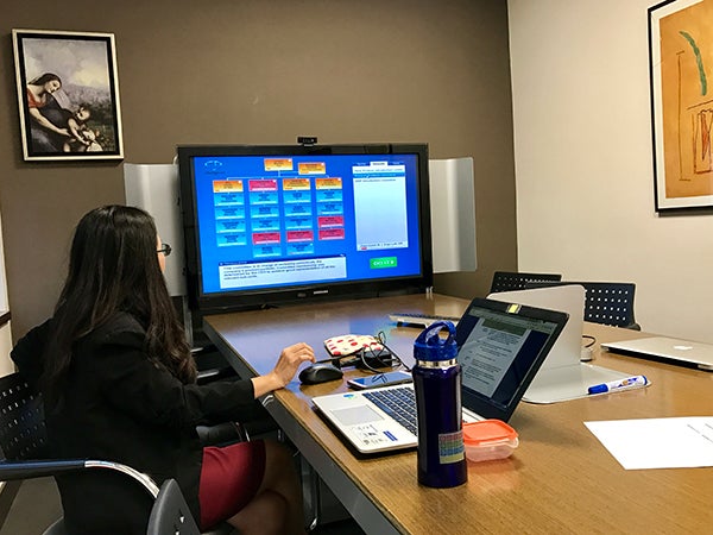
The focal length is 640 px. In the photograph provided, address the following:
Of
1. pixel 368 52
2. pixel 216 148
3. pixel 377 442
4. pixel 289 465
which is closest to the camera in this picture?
pixel 377 442

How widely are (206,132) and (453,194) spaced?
4.33 ft

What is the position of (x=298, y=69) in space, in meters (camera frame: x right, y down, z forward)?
(-0.31, -1.07, 3.43)

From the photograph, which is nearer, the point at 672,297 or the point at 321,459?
the point at 321,459

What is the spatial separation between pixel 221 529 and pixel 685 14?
268 cm

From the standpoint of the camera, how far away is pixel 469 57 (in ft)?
12.3

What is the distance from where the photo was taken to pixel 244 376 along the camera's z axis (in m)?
1.87

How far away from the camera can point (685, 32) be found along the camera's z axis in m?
2.69

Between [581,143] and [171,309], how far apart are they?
2534 mm

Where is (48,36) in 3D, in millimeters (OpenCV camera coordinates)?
(-1439, -1079, 2992)

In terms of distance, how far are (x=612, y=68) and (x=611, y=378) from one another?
2241 millimetres

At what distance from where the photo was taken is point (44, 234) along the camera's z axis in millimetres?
3065

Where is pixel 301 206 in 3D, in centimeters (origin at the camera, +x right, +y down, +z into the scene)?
(-26, -29, 298)

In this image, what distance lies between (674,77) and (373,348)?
2024 millimetres

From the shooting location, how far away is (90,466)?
1.40 meters

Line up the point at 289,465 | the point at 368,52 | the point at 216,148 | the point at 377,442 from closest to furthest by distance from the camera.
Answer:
the point at 377,442 < the point at 289,465 < the point at 216,148 < the point at 368,52

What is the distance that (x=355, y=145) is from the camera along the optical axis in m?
3.05

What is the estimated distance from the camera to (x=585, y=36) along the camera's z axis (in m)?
3.26

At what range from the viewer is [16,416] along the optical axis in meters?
1.63

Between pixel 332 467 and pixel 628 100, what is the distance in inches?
105

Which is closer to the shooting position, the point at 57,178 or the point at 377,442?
the point at 377,442

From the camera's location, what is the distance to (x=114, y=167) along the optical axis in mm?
3159

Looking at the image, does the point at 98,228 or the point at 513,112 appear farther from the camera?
the point at 513,112
